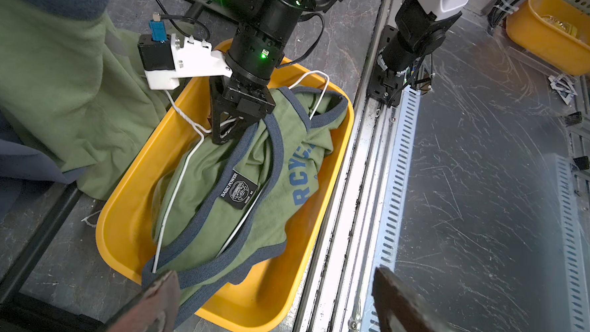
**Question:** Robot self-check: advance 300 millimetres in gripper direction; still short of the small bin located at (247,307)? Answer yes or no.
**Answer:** No

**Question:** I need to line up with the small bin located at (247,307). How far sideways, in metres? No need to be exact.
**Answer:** About 0.04 metres to the left, I think.

